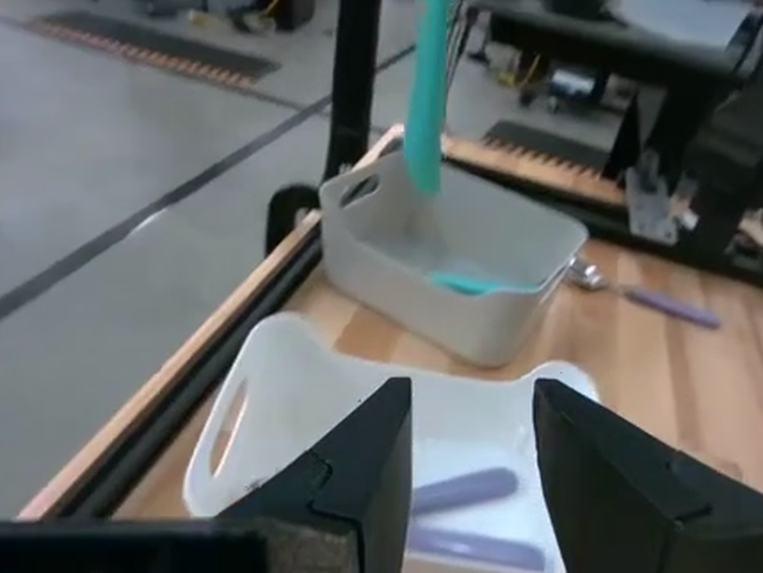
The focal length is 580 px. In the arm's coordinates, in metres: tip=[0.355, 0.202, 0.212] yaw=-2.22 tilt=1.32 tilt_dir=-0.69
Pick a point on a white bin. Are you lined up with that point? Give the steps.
White bin: at (475, 232)
Where the gripper would land if it went straight down: below the picture
Gap right in the picture ≈ 0.062 m
Gap up in the picture ≈ 0.390 m
Picture right, in the arm's axes = (cos(yaw), sin(yaw)) = (cos(-2.22), sin(-2.22)) = (-0.605, -0.797)
Picture up, in the arm's axes = (-sin(yaw), cos(yaw)) = (0.797, -0.605)
Move = gap right * picture right + gap up * picture up = 0.062 * (-0.605, -0.797) + 0.390 * (0.797, -0.605) = (0.273, -0.285) m
Target = tip + move = (0.355, 0.202) + (0.273, -0.285) = (0.628, -0.083) m
Length of the move = sqrt(0.273^2 + (-0.285)^2) = 0.395 m
Lined up (within 0.02 m)? 0.395 >= 0.02, so no
